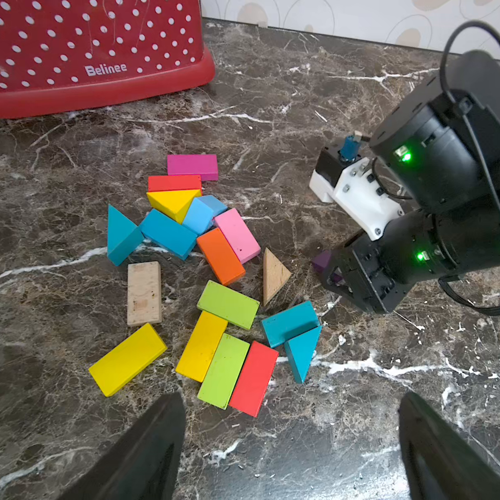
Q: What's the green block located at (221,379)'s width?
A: 3.0 centimeters.
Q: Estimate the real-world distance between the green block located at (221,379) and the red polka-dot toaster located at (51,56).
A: 36.6 centimeters.
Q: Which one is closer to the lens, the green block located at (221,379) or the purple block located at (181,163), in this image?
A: The green block.
